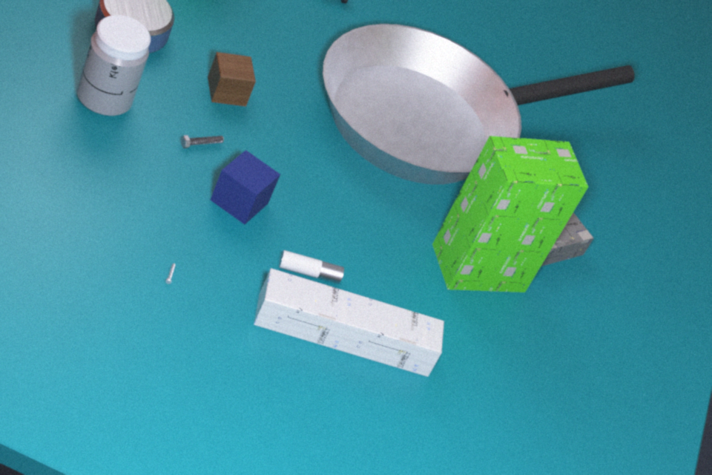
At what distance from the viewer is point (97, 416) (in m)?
1.60

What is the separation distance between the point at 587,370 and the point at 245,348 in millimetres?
378

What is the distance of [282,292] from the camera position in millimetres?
1722

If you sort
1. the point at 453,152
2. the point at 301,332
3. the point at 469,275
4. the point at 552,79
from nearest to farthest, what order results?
the point at 301,332, the point at 469,275, the point at 453,152, the point at 552,79

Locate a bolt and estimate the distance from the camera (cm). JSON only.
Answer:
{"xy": [200, 140], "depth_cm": 187.7}

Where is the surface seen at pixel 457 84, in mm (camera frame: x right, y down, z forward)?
(121, -181, 2085)

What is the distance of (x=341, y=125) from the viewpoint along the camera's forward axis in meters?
1.95

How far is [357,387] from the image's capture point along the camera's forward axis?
67.91 inches

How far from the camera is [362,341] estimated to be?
68.38 inches

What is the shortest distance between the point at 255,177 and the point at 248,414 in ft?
0.91

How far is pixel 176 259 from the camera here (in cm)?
176.2

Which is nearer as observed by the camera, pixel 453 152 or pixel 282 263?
pixel 282 263

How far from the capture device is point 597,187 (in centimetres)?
205.8

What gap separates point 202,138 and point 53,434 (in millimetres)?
433

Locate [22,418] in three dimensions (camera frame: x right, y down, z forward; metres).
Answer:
(-0.298, 0.162, 1.570)

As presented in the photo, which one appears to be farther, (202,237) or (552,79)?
(552,79)

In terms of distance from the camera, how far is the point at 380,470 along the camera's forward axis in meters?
1.66

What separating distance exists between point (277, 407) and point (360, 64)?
0.53 meters

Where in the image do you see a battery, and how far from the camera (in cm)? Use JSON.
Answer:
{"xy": [311, 266], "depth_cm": 179.4}
